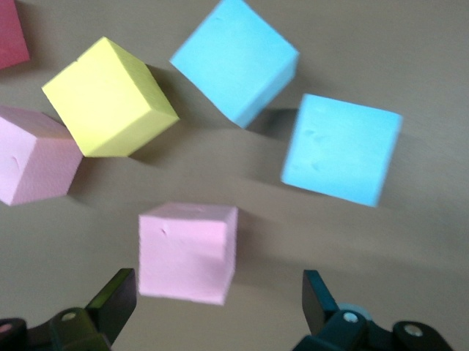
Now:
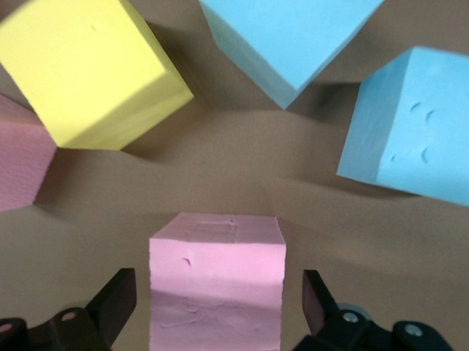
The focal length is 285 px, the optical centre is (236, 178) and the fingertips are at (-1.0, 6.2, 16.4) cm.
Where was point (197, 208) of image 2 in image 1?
[180, 199]
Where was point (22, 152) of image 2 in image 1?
[61, 158]
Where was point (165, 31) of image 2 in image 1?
[161, 72]
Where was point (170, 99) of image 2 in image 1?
[159, 123]
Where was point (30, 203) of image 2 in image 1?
[65, 193]
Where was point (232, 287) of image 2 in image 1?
[191, 249]
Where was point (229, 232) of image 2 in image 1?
[194, 214]
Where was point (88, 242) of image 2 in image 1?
[104, 222]
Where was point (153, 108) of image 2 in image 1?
[148, 129]
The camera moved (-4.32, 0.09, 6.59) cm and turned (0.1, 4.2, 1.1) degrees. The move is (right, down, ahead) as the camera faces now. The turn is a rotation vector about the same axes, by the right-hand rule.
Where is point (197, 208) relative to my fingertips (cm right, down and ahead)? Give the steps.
Same point in image 1: (180, 199)
Lens distortion: small
With the camera's turn undone = (180, 199) rotated by (-0.1, -4.2, -1.1) degrees = (158, 201)
Disparity in x = 158 - 197 = -39 px
Pixels from centre = 158 - 236 = -78 px
Depth = (focal length · move right - pixels from centre · move ahead) / disparity = (285 · (-4.32) - (-78) · 6.59) / (-39) = (-1231.2 - (-514.02)) / (-39) = -717.18 / (-39) = 18.4 cm
Right of the camera = (x - centre x) · depth / focal length = (197 - 236) · 18.4 / 285 = -2.5 cm
Down from the camera = (y - centre y) · depth / focal length = (208 - 178) · 18.4 / 285 = 1.9 cm
From the fingertips = (right, down, depth) - fingertips = (-2.5, 1.9, 18.4) - (-1.0, 6.2, 16.4) = (-1.5, -4.3, 2.0) cm
Would the fingertips close on that exact spot? no
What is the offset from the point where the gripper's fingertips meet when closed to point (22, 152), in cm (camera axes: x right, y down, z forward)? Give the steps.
Same point in image 1: (61, 158)
Lens distortion: small
With the camera's turn undone = (61, 158) rotated by (-0.1, -4.2, -1.1) degrees = (30, 161)
Disparity in y = 161 - 152 = 9 px, too small to triangulate
Depth ≈ 16.5 cm
Right of the camera ≈ -12.6 cm
Down from the camera ≈ -1.5 cm
From the fingertips = (right, down, depth) - fingertips = (-12.6, -1.5, 16.5) - (-1.0, 6.2, 16.4) = (-11.6, -7.7, 0.1) cm
Would the fingertips close on that exact spot? no
